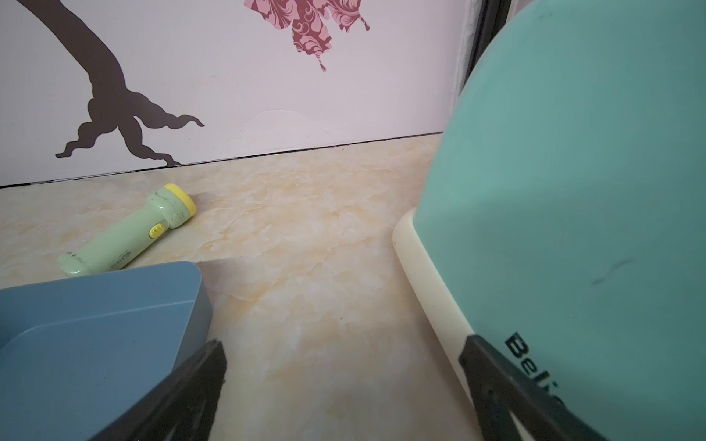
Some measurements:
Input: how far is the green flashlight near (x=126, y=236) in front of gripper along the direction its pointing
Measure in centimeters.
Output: approximately 16.4 centimeters
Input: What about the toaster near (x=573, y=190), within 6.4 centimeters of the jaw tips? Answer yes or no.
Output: no
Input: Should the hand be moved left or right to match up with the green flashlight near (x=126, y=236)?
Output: left
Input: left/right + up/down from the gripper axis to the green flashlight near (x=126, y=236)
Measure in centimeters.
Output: 23.7 centimeters left and 5.1 centimeters down
